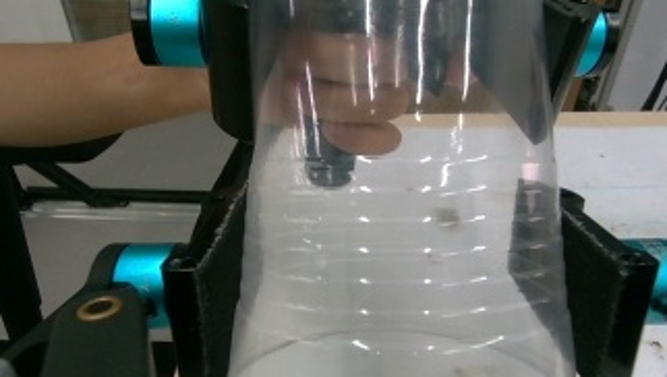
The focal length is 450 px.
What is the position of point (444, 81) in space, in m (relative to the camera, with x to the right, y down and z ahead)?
(0.017, -0.016, 0.068)

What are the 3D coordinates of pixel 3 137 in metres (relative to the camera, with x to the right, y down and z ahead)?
(-0.256, -0.039, 0.351)

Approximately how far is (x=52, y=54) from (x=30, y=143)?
78 mm

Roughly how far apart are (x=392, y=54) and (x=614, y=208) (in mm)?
384

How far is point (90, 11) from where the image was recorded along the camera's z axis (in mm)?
2530

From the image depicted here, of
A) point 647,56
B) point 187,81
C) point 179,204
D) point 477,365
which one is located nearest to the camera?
point 477,365

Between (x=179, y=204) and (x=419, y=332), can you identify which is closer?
(x=419, y=332)

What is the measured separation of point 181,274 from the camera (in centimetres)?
7.0

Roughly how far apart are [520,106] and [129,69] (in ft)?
0.996

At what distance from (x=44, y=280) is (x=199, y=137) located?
35.53 inches

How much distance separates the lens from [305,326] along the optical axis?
0.228 ft

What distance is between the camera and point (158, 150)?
6.160ft

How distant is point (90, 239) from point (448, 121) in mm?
1561

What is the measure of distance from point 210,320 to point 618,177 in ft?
1.471

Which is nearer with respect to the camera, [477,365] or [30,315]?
[477,365]

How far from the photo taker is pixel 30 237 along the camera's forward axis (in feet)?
4.647

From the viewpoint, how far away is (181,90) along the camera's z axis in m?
0.312

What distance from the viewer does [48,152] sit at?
1.255ft

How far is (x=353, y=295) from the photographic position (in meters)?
0.069

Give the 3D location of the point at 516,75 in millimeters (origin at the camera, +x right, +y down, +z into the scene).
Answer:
(28, -17, 69)

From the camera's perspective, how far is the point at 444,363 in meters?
0.067

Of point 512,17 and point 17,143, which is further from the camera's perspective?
point 17,143

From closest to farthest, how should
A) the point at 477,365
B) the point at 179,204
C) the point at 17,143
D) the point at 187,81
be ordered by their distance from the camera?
the point at 477,365 < the point at 187,81 < the point at 17,143 < the point at 179,204
